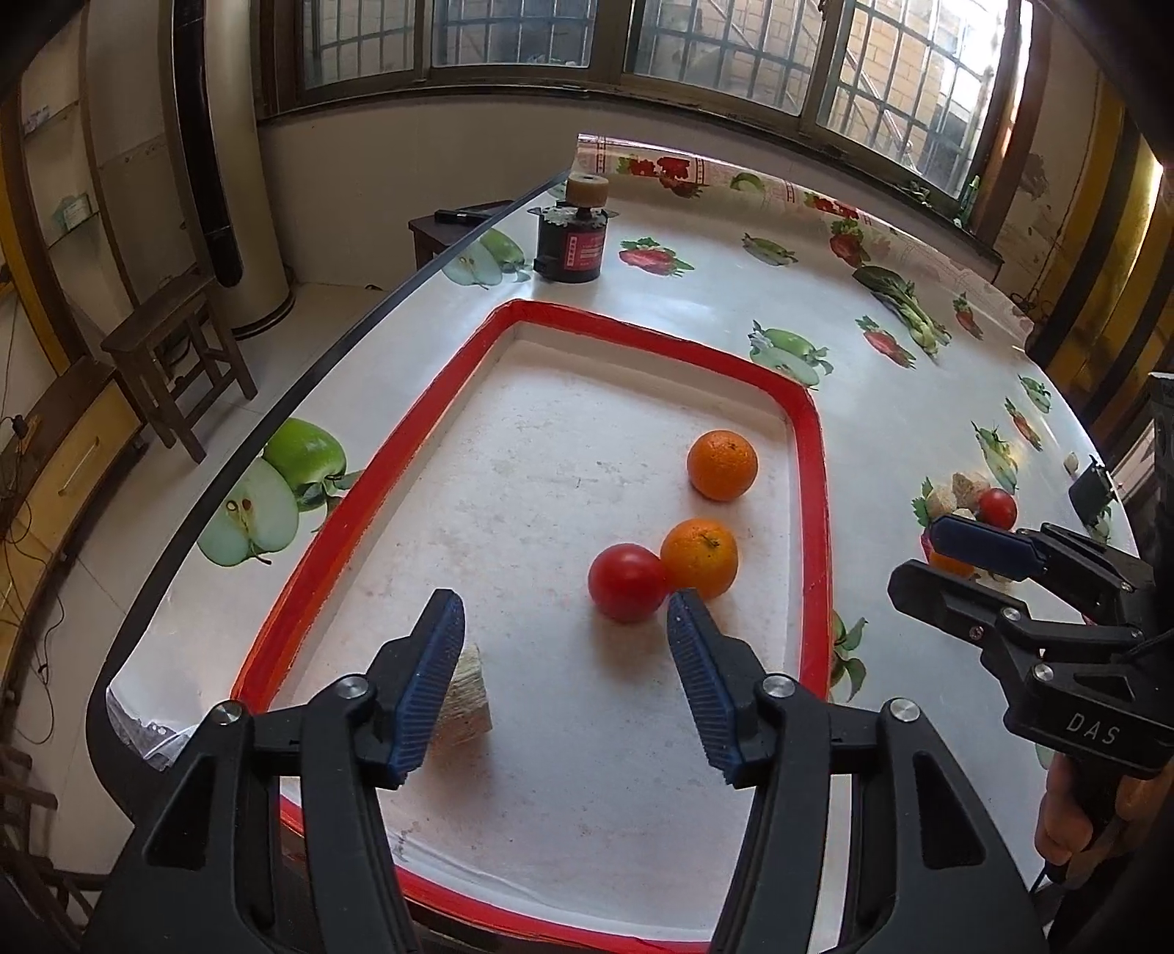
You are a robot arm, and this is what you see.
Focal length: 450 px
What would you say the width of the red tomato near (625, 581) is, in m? 0.032 m.
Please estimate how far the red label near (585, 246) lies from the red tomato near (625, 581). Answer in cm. 28.4 cm.
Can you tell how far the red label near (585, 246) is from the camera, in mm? 336 mm.
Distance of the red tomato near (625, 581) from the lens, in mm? 169 mm.
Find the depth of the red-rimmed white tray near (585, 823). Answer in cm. 13.1 cm.
